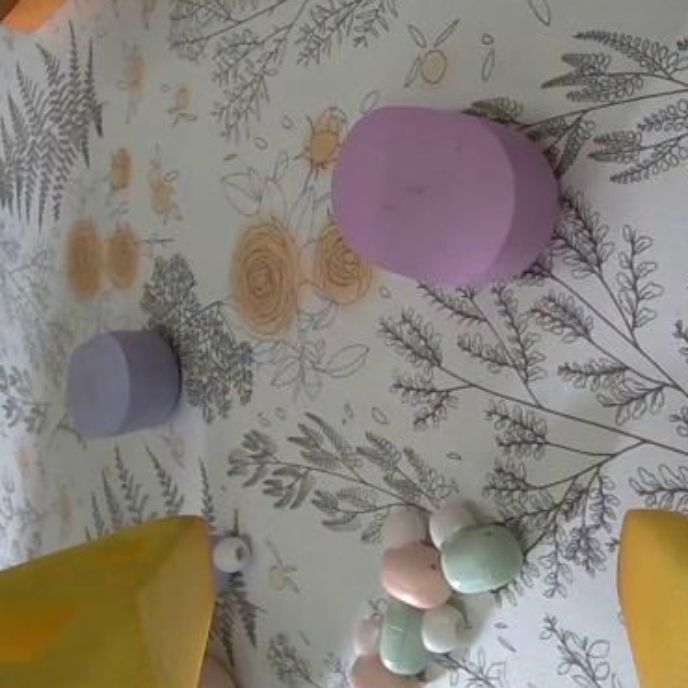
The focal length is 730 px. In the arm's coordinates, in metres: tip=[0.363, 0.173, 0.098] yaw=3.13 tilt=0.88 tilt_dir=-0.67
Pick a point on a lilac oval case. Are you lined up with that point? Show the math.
Lilac oval case: at (445, 198)
Where the gripper would land if lowered straight down: (685, 448)
Error right in the picture ≈ -0.042 m
Error up in the picture ≈ 0.057 m
Picture right, in the arm's axes = (cos(yaw), sin(yaw)) = (cos(3.13), sin(3.13)) = (-1.000, 0.012)
Picture up, in the arm's axes = (-sin(yaw), cos(yaw)) = (-0.012, -1.000)
Move = error right × picture right + error up × picture up = -0.042 × (-1.000, 0.012) + 0.057 × (-0.012, -1.000) = (0.041, -0.058) m
New position = tip + move = (0.363, 0.173) + (0.041, -0.058) = (0.404, 0.115) m
Length of the move = √(0.041² + (-0.058)²) = 0.071 m
Lined up (within 0.02 m)? 0.071 ≥ 0.02, so no
